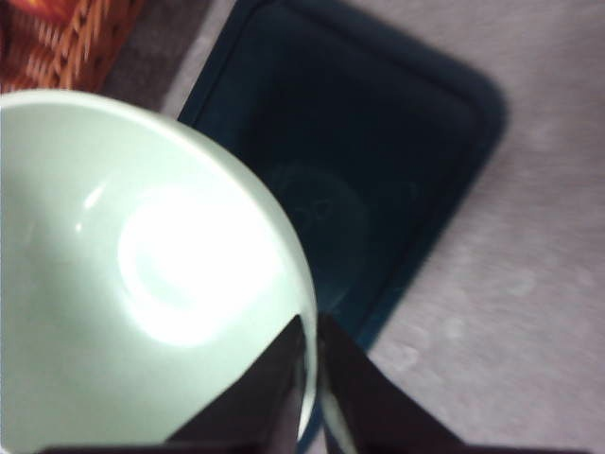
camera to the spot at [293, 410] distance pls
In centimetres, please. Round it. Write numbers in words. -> nine centimetres
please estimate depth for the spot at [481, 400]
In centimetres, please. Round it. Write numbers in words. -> twenty-three centimetres
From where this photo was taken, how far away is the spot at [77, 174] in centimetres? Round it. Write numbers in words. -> fifteen centimetres
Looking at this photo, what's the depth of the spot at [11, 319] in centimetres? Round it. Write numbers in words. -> fifteen centimetres
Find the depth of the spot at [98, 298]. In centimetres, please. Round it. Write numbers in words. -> seventeen centimetres
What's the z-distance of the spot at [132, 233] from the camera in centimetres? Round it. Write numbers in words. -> sixteen centimetres
